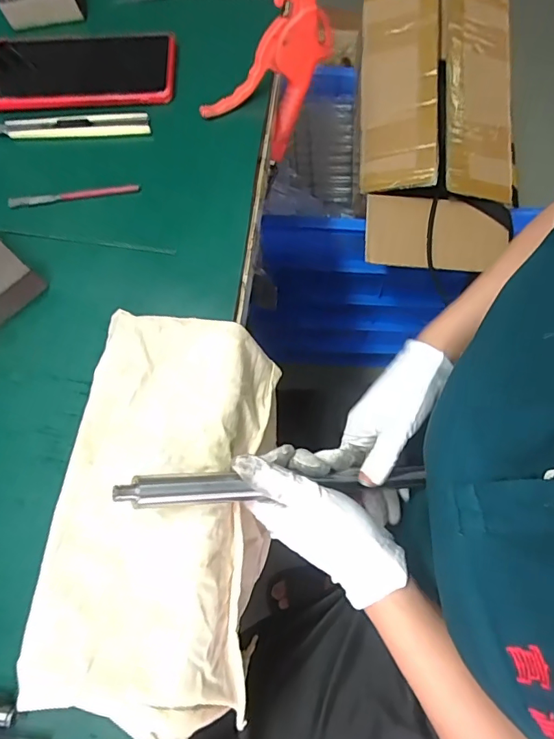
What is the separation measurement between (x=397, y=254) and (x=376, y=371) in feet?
1.826

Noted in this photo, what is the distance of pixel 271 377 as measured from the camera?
372mm

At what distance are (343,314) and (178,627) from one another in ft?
2.231

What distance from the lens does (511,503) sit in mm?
211

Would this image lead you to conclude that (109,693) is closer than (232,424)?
Yes

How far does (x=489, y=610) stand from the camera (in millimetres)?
211

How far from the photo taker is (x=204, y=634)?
0.918ft

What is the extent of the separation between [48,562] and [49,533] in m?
0.018

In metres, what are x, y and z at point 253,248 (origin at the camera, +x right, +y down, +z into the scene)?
(-0.016, -0.096, 0.380)

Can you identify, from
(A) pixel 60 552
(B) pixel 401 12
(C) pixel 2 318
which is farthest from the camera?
(B) pixel 401 12

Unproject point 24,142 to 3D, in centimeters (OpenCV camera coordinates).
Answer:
(-21.1, -19.1, 42.5)

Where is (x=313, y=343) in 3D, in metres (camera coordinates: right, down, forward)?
(0.081, -0.052, 0.976)

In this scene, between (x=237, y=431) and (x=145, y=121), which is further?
(x=145, y=121)

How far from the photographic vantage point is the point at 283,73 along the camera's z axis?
16.03 inches

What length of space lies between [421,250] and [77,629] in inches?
20.09

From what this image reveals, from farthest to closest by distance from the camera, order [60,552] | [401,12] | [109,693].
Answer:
[401,12] → [60,552] → [109,693]

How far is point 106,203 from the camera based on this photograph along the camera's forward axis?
39.3cm

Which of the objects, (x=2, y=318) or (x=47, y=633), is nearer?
(x=47, y=633)

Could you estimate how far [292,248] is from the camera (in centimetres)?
70.8

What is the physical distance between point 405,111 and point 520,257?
333mm

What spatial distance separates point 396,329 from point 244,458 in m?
0.685

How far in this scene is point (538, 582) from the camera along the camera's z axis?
0.626 feet

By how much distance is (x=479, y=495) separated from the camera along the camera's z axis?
227 millimetres
